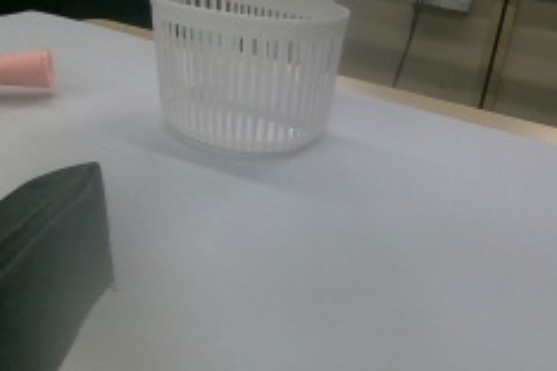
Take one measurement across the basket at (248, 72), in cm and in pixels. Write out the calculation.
Actual size ≈ 12.9 cm
Edges: (155, 50), (344, 32)
Size in the image = √((344 − 155)² + (50 − 32)²) = 190 px
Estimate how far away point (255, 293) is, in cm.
23.1
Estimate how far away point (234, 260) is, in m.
0.250
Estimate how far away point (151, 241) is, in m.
0.258
